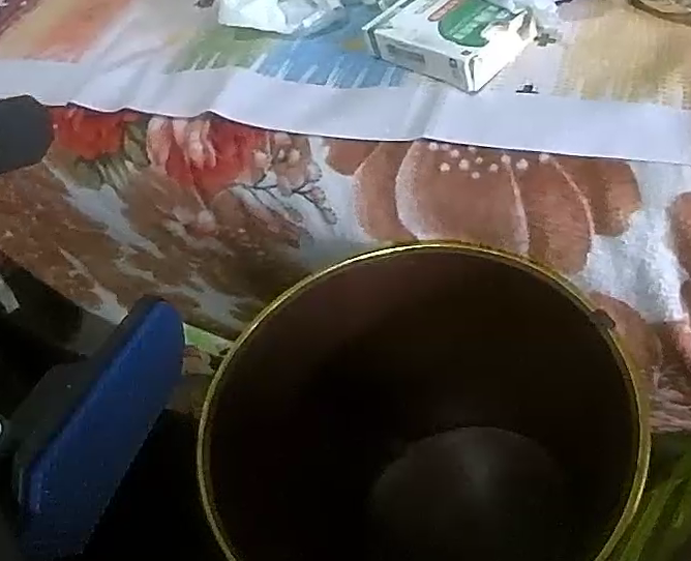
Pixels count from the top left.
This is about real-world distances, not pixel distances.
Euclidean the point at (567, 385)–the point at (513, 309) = 8cm
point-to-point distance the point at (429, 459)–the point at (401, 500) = 5cm
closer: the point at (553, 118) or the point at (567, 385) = The point at (553, 118)
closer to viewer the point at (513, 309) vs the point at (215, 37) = The point at (513, 309)
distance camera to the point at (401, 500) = 56cm
